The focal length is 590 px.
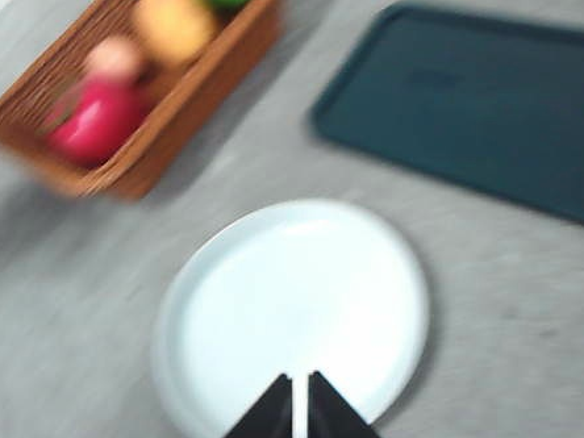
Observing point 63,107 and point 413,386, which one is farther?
point 63,107

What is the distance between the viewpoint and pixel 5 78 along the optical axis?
70.6cm

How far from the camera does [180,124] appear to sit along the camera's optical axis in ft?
1.686

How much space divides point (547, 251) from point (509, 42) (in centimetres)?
18.9

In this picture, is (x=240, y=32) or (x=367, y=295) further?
(x=240, y=32)

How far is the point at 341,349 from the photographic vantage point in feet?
1.243

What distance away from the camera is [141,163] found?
19.42 inches

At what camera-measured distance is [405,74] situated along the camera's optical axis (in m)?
0.493

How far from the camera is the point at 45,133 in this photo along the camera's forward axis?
1.923ft

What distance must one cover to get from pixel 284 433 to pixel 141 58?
537 millimetres

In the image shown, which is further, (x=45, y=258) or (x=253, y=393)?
(x=45, y=258)

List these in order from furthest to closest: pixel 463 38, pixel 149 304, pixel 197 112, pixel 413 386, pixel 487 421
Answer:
pixel 197 112, pixel 463 38, pixel 149 304, pixel 413 386, pixel 487 421

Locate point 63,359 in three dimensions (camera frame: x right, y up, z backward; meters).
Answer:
(-0.175, -0.108, -0.452)

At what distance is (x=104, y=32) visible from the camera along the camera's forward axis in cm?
60.5

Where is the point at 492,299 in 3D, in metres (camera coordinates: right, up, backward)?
(0.125, -0.050, -0.368)

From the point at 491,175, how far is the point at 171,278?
0.817 feet

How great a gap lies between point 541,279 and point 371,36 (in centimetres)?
26.8

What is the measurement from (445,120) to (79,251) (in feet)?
1.052

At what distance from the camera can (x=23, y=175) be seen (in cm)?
59.5

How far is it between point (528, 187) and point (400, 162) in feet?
0.300

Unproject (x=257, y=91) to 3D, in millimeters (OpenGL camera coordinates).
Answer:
(-32, 116, -548)

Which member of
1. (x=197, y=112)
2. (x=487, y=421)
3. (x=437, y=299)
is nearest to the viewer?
(x=487, y=421)

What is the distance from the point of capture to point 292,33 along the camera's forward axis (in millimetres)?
575
